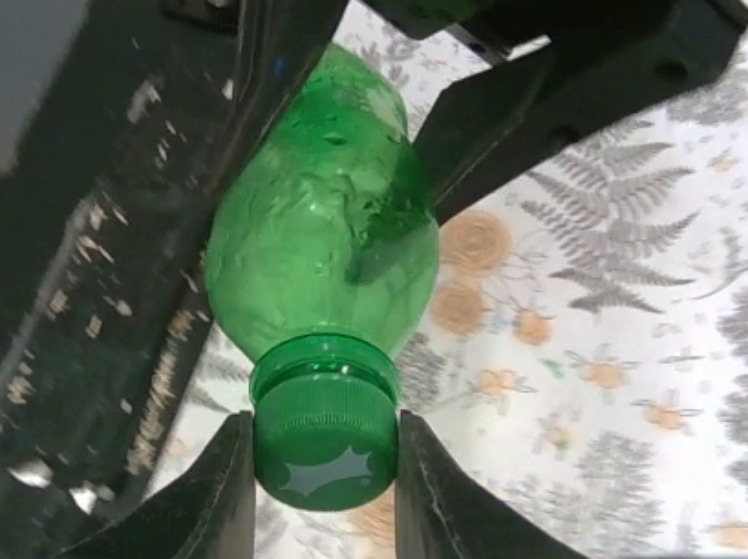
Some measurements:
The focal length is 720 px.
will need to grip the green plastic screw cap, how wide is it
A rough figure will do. 28 millimetres.
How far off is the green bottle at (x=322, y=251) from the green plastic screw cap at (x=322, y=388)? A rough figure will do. 38 millimetres.
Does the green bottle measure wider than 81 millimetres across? Nope.
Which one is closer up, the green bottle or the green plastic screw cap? The green plastic screw cap.
